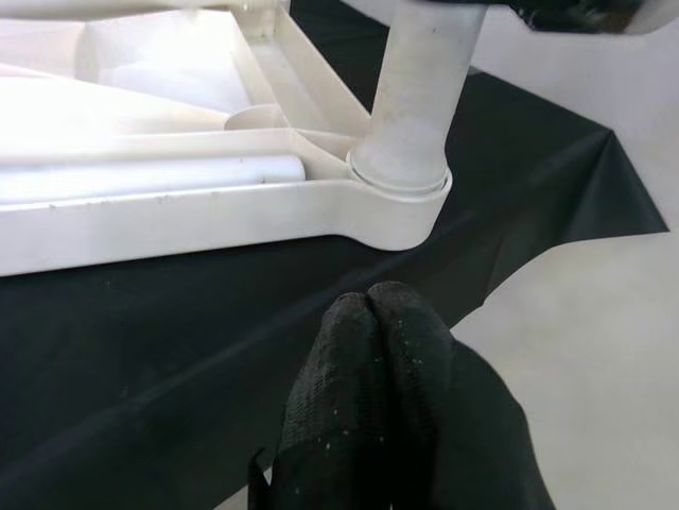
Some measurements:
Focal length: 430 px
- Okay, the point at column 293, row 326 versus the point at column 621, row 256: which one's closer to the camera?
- The point at column 293, row 326
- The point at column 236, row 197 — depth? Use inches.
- Around 9.0 in
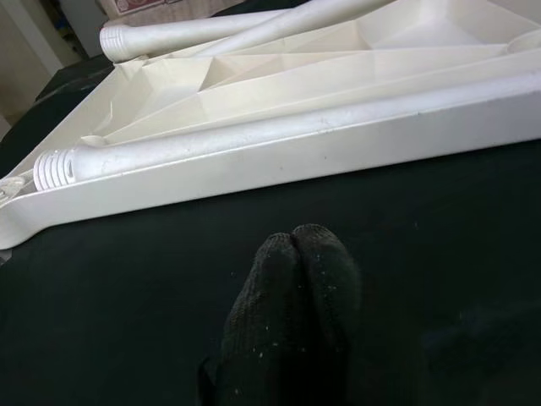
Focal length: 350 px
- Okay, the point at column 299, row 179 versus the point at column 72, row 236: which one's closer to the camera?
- The point at column 299, row 179
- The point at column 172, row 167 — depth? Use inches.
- Around 8.3 in
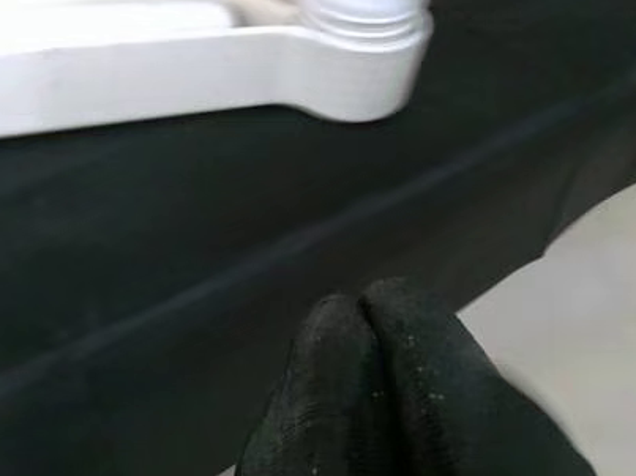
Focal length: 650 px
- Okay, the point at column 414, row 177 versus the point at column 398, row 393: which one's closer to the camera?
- The point at column 398, row 393
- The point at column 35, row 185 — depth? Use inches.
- Around 10.1 in
